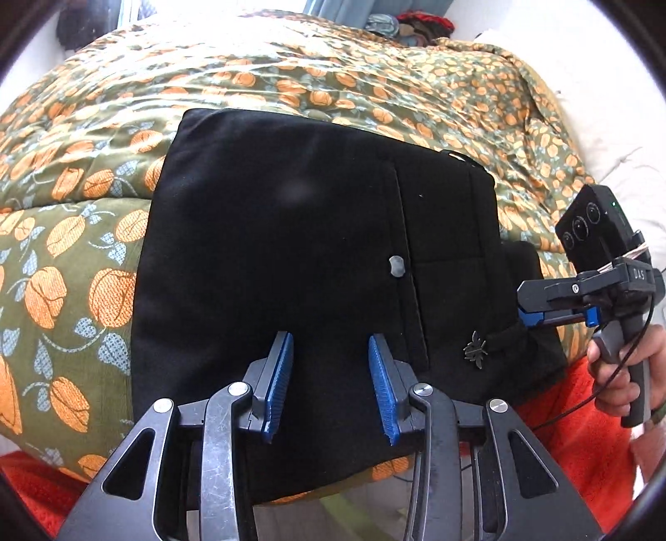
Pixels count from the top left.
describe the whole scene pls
A dark folded piece of clothing with small metallic details sits on a bed covered in a floral duvet. Gripper jaws with blue pads reach in from the bottom, and on the right a hand holds another gripper device with a camera-like unit on top. Some folded fabric is piled in the background near a light blue curtain.
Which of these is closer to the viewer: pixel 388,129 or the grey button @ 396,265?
grey button @ 396,265
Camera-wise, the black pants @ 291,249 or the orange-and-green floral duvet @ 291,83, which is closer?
black pants
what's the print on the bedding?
It has orange tulip-like flowers with pale blue leaves on an olive green background.
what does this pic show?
A folded black garment lies on a bed with floral bedding, with gripper jaws in front of it.
